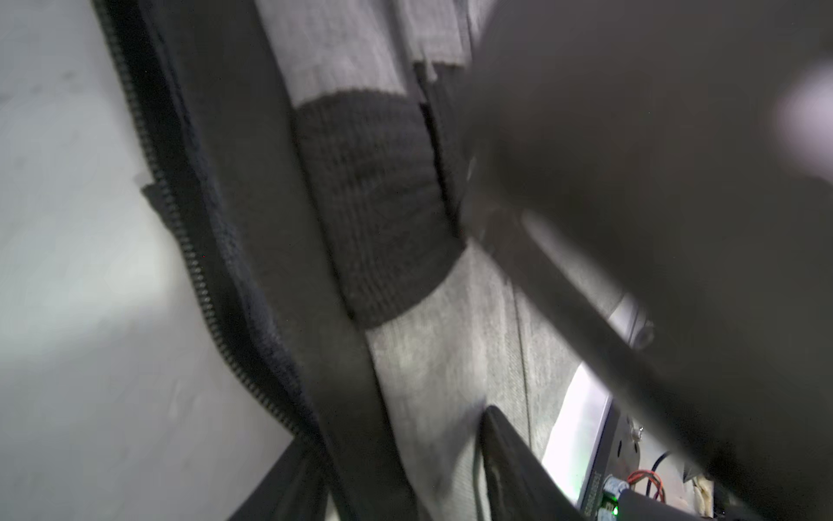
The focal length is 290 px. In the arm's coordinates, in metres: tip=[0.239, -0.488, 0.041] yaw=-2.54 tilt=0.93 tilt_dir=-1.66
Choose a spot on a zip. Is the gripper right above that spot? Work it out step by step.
Zip: at (114, 46)
Going straight down, the gripper lands at: (412, 422)
Error right in the image ≈ -0.082 m
Error up in the image ≈ 0.083 m
Image right, in the arm's axes = (cos(yaw), sin(yaw)) = (cos(-2.54), sin(-2.54)) = (-0.824, -0.566)
Image up, in the arm's axes = (-sin(yaw), cos(yaw)) = (0.566, -0.824)
Move = error right × image right + error up × image up = -0.082 × (-0.824, -0.566) + 0.083 × (0.566, -0.824) = (0.115, -0.022) m
Goal = tip + move = (0.239, -0.488) + (0.115, -0.022) = (0.354, -0.510) m
Length of the move = √(0.115² + (-0.022)²) = 0.117 m
Lined up (within 0.02 m)? 0.117 ≥ 0.02, so no
